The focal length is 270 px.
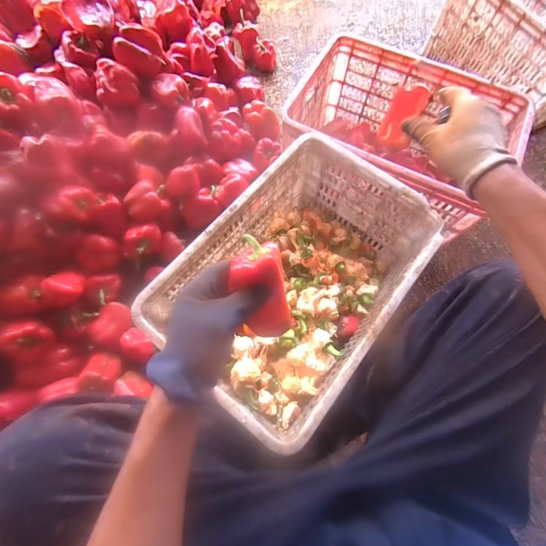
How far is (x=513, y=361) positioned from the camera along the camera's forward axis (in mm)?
334

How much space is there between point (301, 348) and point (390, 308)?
0.17 meters

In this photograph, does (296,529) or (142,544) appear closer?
(142,544)

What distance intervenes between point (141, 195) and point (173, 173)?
9.6cm

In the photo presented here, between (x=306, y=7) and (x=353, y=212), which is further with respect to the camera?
(x=306, y=7)

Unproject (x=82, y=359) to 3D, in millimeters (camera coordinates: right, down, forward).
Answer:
(-484, 219, 693)

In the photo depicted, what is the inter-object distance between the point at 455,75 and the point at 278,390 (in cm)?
79.9

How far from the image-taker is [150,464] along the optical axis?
9.38 inches

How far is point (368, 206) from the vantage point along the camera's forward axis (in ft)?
2.10

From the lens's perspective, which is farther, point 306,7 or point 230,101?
point 306,7

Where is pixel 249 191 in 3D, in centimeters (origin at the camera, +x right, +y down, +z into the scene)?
(-4.5, -15.7, 52.3)

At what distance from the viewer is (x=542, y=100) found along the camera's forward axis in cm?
71.1

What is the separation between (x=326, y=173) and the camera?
648 millimetres

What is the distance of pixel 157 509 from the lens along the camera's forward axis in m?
0.24

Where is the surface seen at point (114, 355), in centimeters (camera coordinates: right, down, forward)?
(-39.1, 20.4, 67.3)

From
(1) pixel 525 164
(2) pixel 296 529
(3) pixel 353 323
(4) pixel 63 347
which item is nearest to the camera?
(2) pixel 296 529

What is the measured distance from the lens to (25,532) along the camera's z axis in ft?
0.78

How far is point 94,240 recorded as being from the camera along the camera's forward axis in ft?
2.19

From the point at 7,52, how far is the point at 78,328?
73.8 cm

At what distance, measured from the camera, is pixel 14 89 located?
1.929 ft

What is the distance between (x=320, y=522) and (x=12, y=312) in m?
0.72

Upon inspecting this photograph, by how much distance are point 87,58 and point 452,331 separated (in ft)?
3.39

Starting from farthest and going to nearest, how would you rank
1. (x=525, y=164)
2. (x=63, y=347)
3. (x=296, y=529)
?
(x=525, y=164)
(x=63, y=347)
(x=296, y=529)
